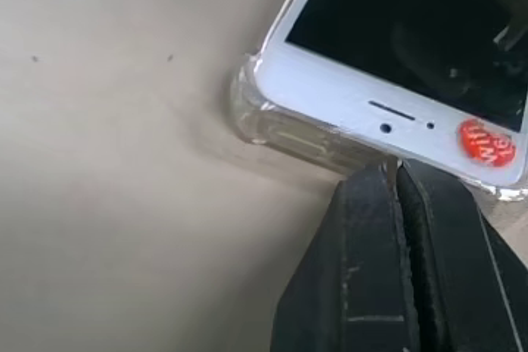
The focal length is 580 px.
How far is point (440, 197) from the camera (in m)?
0.08
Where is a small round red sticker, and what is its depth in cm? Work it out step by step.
Location: (489, 143)
Edges: (458, 131), (512, 160)
Size in the image = √((512 - 458)² + (160 - 131)²) = 61 px
Physical size ≈ 1.2 cm
Depth = focal length × physical size / size in the image = 580 × 1.2 / 61 = 11.4 cm
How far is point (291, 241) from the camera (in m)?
0.10
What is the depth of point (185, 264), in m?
0.09
